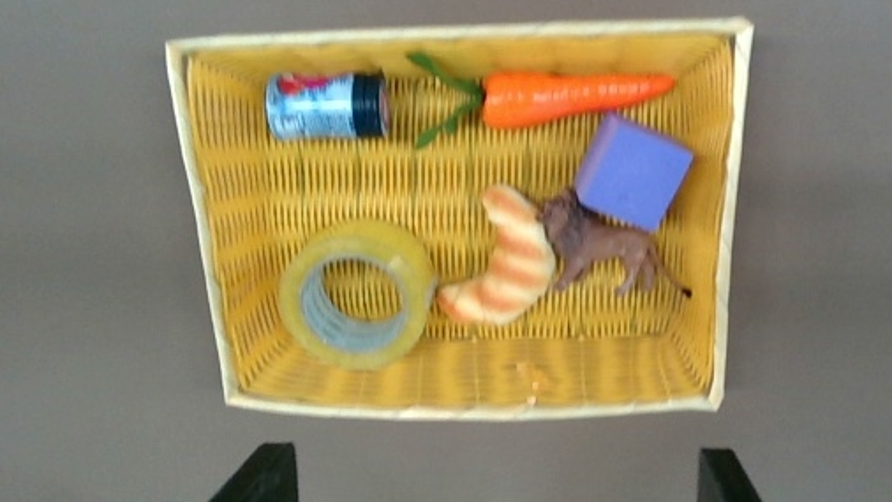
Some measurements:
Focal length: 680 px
the yellow basket measured width: 38.2 centimeters
the tape width: 10.9 centimeters
the yellow basket distance from viewpoint: 56.1 centimeters
